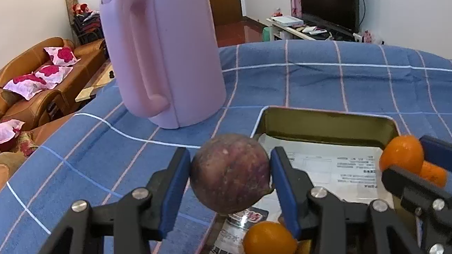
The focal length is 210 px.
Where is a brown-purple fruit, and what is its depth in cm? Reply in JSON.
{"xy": [231, 172], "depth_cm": 10.2}
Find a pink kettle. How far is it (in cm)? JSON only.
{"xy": [155, 14], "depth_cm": 21.2}
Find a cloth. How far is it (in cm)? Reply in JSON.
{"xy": [105, 153], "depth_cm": 24.2}
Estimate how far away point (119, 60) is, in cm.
18.1
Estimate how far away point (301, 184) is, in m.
0.082
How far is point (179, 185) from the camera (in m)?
0.091
